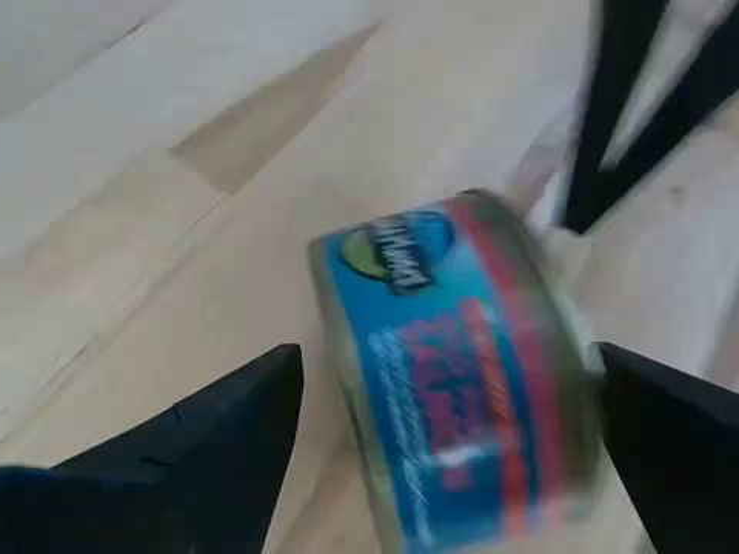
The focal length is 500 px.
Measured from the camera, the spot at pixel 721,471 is 6 centimeters away.
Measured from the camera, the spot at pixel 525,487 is 9 centimeters away.
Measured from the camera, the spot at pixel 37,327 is 16 centimeters away.
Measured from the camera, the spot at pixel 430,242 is 10 centimeters away.
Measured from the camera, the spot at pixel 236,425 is 7 centimeters away.
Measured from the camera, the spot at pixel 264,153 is 20 centimeters away.
